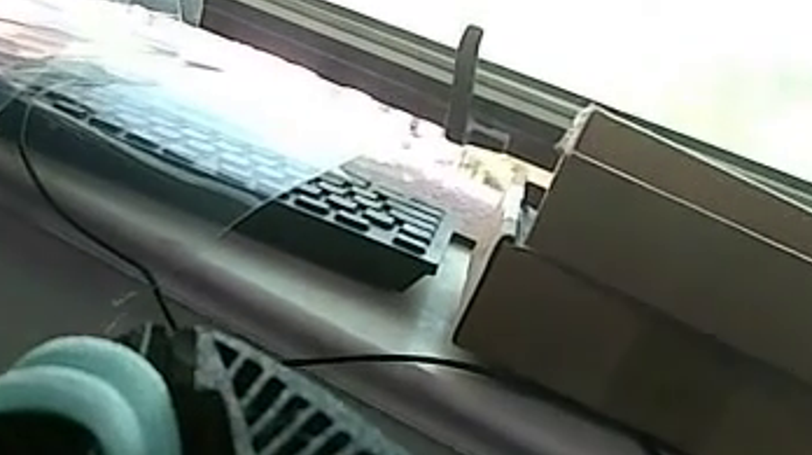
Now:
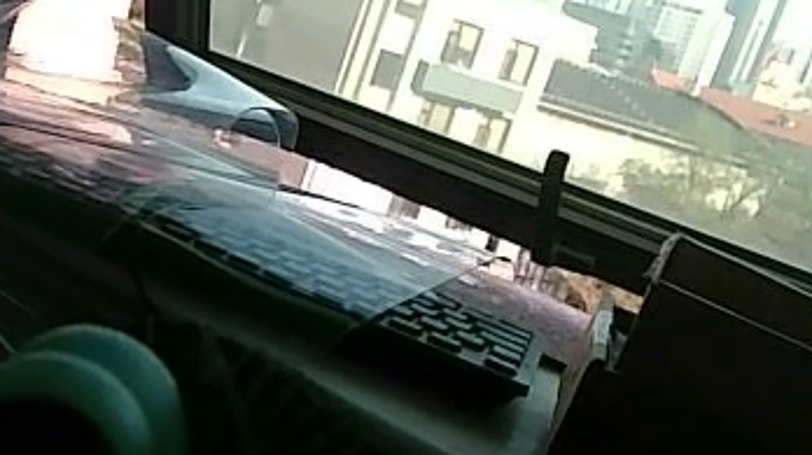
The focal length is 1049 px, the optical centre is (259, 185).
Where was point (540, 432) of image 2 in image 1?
[448, 311]
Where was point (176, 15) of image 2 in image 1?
out of view
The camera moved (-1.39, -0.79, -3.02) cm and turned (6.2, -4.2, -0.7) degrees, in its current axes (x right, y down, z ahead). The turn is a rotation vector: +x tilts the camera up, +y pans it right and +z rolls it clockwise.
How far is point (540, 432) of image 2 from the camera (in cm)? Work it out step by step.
In image 1: (448, 311)
Lens distortion: small
With the camera's turn undone = (448, 311) rotated by (-6.2, 4.2, 0.7) degrees = (531, 434)
Shift in x = 531 − 540 = -9 px, too small to triangulate
Estimated depth ≈ 59.0 cm
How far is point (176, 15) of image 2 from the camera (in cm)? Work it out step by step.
In image 1: out of view, so can't triangulate
Estimated depth ≈ 117.8 cm
